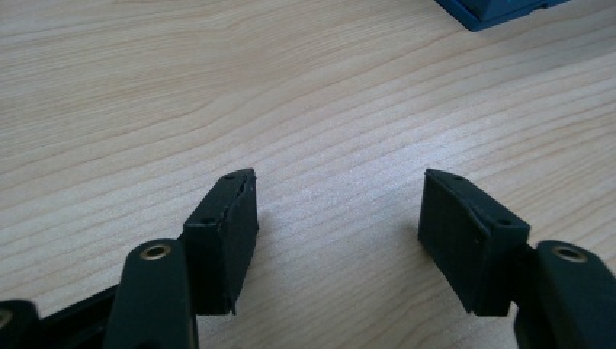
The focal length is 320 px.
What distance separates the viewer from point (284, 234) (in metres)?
0.108

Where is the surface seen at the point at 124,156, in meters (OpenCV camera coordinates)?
(-0.073, -0.007, 0.124)

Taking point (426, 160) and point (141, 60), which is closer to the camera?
point (426, 160)

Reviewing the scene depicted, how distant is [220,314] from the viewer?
0.235 feet

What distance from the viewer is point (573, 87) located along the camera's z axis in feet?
0.467

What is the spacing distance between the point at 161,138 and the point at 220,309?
0.274 feet

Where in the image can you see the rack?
(496, 10)

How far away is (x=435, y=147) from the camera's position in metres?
0.126

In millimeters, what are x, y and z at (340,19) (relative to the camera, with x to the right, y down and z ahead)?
(17, -83, 168)

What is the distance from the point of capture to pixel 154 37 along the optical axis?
0.529 ft

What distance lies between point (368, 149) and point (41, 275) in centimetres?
12.1

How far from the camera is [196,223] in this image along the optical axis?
67mm

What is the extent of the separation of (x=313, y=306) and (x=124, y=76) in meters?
0.133

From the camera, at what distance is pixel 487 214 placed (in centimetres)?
6.8

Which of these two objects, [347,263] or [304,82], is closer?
[347,263]

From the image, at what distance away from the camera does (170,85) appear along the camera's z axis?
144 mm

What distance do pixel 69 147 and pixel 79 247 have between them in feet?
0.150

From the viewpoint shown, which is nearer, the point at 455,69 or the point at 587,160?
the point at 587,160
